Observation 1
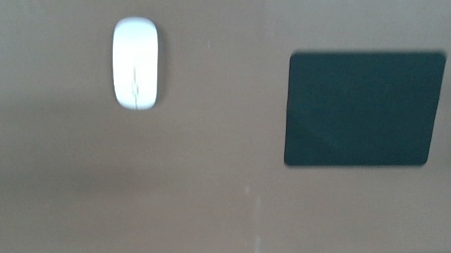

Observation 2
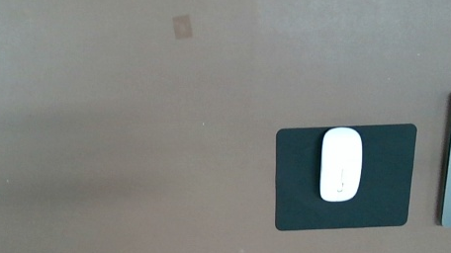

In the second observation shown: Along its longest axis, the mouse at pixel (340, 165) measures 111 mm.
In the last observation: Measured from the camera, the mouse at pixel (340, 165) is 561 mm away.
